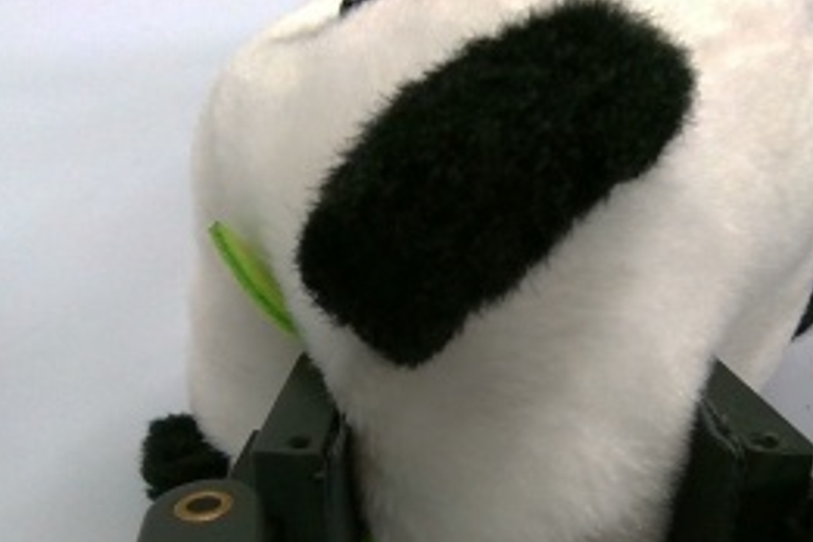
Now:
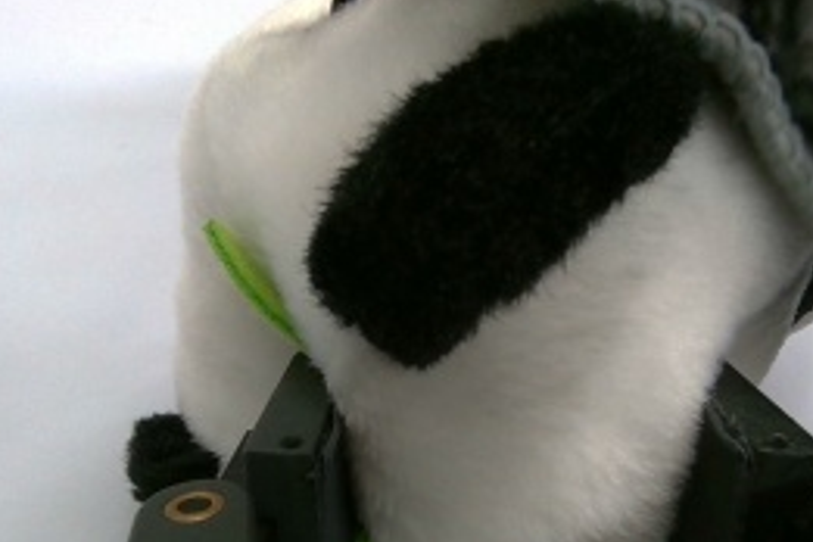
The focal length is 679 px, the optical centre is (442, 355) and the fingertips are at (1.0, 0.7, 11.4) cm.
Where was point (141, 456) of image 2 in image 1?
[154, 456]
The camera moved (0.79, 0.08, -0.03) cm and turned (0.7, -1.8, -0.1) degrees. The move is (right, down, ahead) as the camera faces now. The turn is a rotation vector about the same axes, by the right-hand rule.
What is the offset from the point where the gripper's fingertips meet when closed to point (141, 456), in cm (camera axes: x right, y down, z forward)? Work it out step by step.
In image 1: (154, 456)
Lens distortion: small
Corrected for the turn = (154, 456) rotated by (-0.7, 1.8, 0.1) degrees = (178, 463)
Shift in x = 178 − 141 = 37 px
Pixels from centre = 178 − 442 = -264 px
Depth = (focal length × move right − pixels from centre × move ahead) ÷ shift = (679 × 0.79 − (-264) × (-0.03)) ÷ 37 = (536.41 − 7.92) ÷ 37 = 528.49 ÷ 37 = 14.3 cm
Right of the camera = (x − centre x) × depth ÷ focal length = (141 − 442) × 14.3 ÷ 679 = -6.3 cm
Down from the camera = (y − centre y) × depth ÷ focal length = (456 − 355) × 14.3 ÷ 679 = 2.1 cm
From the fingertips = (right, down, depth) − fingertips = (-6.3, 2.1, 14.3) − (1.0, 0.7, 11.4) = (-7.3, 1.4, 2.9) cm
Is that point where the fingertips would close? no
